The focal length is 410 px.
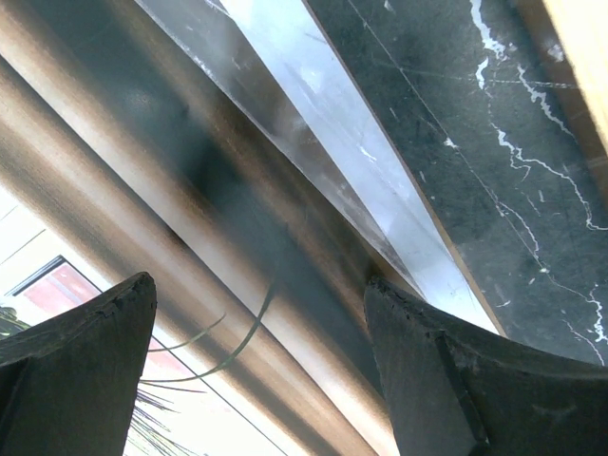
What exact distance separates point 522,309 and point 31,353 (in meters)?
0.155

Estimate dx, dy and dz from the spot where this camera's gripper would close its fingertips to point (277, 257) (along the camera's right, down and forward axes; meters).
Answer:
(0.007, -0.008, 0.002)

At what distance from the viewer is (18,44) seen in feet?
0.371

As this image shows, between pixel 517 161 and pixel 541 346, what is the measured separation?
0.081 meters

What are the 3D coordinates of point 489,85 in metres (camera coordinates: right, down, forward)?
(0.049, -0.038, 0.114)

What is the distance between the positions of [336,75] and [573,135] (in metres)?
0.068

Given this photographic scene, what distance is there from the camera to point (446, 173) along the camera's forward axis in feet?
0.425

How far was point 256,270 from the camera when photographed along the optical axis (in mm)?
154

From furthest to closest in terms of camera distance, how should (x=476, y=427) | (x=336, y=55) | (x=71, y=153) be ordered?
(x=71, y=153) → (x=336, y=55) → (x=476, y=427)

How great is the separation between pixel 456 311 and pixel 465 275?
0.054 feet

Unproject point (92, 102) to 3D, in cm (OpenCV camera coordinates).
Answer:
(-6.6, -3.9, 12.2)

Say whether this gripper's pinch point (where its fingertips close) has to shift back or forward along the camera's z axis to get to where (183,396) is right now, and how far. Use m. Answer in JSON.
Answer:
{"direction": "forward", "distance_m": 0.058}

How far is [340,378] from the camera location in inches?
7.26

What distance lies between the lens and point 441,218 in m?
0.138

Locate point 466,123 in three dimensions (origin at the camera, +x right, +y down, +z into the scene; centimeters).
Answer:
(4.6, -3.0, 12.0)

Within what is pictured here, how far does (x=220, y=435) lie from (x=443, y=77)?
8.18 inches

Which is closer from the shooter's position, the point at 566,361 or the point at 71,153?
the point at 566,361

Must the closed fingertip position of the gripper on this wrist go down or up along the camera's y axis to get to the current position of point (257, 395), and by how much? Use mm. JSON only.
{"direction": "down", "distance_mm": 63}

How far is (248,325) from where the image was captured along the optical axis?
0.562 ft

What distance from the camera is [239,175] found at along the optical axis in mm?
133

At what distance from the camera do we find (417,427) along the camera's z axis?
0.335ft

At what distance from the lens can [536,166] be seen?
0.126 metres

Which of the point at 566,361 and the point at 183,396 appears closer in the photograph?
the point at 566,361

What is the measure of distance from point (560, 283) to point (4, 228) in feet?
0.686

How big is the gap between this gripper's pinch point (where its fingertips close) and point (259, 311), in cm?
2.3

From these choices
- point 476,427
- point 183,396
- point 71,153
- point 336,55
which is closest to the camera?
point 476,427

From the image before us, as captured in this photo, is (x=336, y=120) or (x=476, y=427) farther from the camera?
(x=336, y=120)
